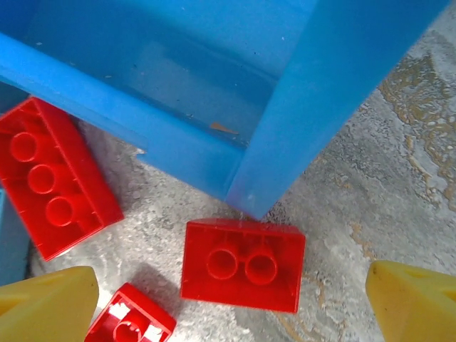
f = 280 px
Were the red lego at (64,201) exchanged with an item placed at the very middle of the picture, in which direction, right or left, would the red lego at (64,201) be carried?
[A] left
[B] right
B
Suppose the red lego at (64,201) was the goal and the gripper had been traveling to the left as the camera sees it. Has it overshot or stopped short?
[A] stopped short
[B] overshot
A
If the bright blue plastic tray at (140,62) must leave the photo by the nearest side, which way does it travel, left or right?
[A] left
[B] right
A
